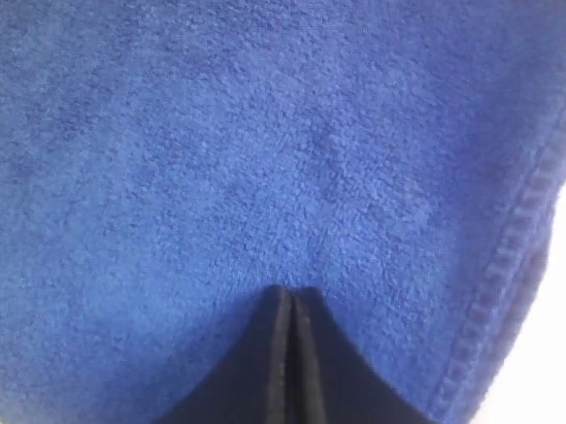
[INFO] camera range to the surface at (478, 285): 0.106 m.
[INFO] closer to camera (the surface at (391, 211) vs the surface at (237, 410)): The surface at (237, 410).
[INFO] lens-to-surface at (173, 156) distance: 0.116 m.
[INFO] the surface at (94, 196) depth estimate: 0.119 m.
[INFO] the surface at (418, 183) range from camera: 0.108 m.
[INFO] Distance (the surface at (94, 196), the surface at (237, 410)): 0.072 m.
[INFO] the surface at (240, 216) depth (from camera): 0.114 m.
